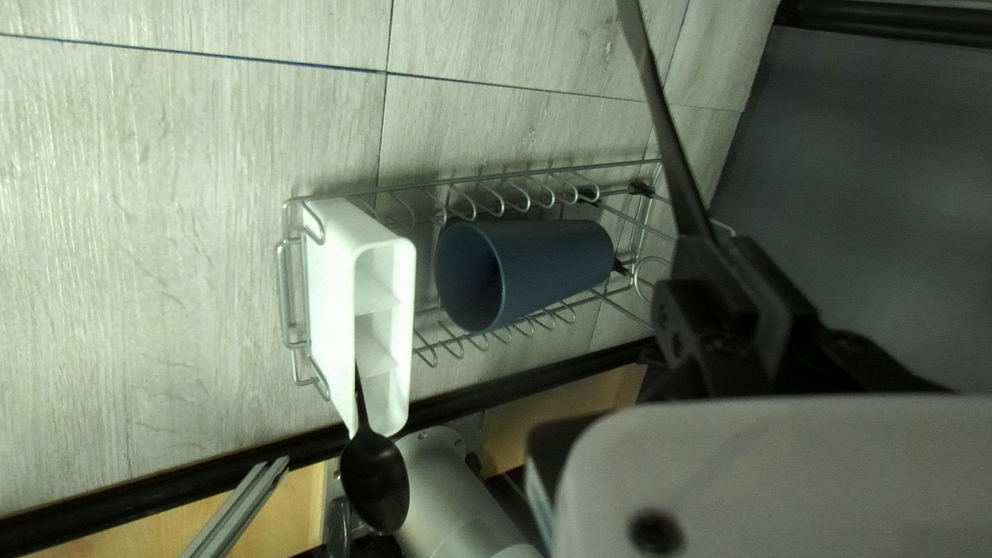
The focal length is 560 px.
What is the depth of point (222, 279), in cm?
39.2
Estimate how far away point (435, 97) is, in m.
0.42
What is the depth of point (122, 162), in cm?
32.7
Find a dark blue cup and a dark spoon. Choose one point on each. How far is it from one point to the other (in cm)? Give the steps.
Dark blue cup: pixel (520, 272), depth: about 42.4 cm
Dark spoon: pixel (374, 473), depth: about 34.5 cm
Gap across the image: about 15.6 cm
Depth gap = 42.4 - 34.5 = 7.9 cm
Distance = sqrt(gap across the image^2 + depth gap^2) = sqrt(15.6^2 + 7.9^2) = 17.5 cm
